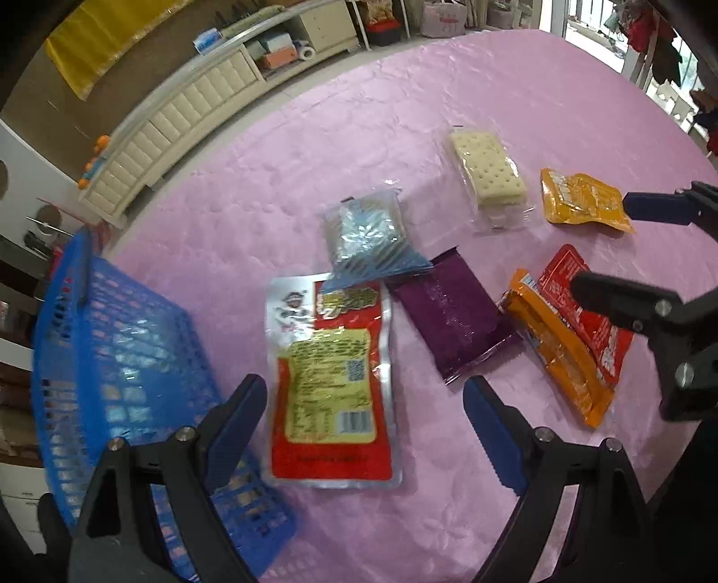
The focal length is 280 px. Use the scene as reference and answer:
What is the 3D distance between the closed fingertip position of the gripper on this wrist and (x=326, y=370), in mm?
27

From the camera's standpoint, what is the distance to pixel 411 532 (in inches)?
4.40

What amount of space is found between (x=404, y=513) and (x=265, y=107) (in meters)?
1.490

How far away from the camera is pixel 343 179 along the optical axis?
0.641 feet

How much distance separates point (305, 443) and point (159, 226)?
0.287 metres

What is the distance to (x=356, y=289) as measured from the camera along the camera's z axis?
16.2 cm

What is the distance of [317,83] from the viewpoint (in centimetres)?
101.2

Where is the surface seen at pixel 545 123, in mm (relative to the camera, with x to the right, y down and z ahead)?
(168, -163, 171)

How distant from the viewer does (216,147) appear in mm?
1023

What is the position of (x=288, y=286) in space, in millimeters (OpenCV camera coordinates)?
(-49, -9, 176)

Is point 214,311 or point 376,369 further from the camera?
point 214,311

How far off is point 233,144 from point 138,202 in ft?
4.775

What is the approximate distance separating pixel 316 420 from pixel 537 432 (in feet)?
0.362

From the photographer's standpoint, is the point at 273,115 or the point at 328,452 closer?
the point at 328,452

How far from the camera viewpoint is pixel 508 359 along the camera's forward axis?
130mm

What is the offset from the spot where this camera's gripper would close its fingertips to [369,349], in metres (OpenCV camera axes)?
(0.004, -0.008, 0.019)

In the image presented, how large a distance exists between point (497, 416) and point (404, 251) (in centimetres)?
10.2

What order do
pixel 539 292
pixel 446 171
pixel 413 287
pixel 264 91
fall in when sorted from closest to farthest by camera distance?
pixel 539 292
pixel 413 287
pixel 446 171
pixel 264 91

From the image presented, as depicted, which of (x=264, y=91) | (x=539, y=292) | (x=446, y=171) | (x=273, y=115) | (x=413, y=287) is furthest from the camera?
(x=264, y=91)

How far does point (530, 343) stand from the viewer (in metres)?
0.127

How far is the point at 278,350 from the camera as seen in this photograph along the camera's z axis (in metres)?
0.161

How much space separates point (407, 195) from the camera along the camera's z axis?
0.582 feet

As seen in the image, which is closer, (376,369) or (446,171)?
(376,369)

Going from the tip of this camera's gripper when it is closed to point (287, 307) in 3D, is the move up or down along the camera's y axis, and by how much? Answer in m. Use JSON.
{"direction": "up", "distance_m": 0.030}

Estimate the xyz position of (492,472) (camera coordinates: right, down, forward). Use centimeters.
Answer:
(6.9, 9.2, 11.4)

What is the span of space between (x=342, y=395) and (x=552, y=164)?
22.4 centimetres

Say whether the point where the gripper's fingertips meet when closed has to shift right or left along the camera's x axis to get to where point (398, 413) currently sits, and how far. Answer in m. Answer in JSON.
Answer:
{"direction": "right", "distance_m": 0.019}
